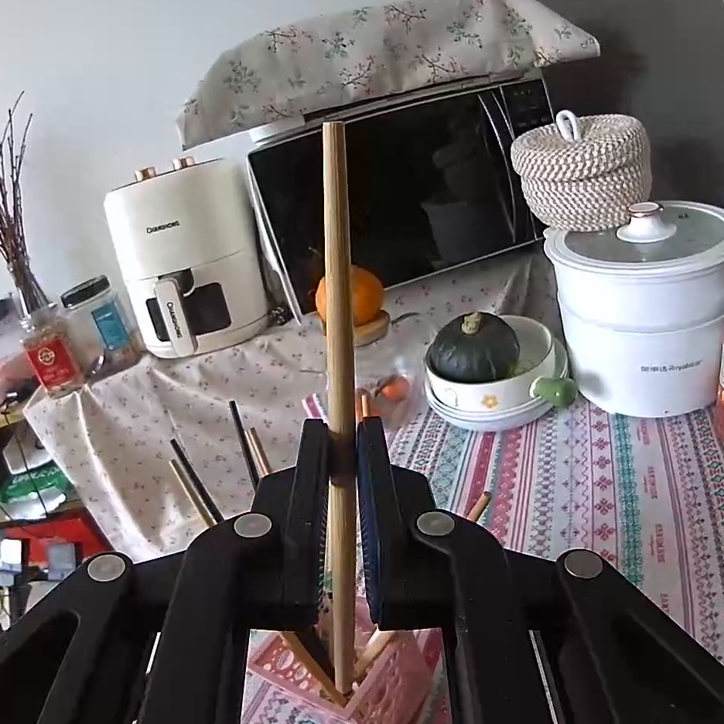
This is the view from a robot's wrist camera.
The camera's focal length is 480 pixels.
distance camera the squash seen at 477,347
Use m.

0.50m.

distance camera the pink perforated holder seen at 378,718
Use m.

0.20m.

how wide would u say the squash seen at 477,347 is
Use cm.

10cm.

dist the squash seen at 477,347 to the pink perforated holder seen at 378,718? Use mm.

379mm.

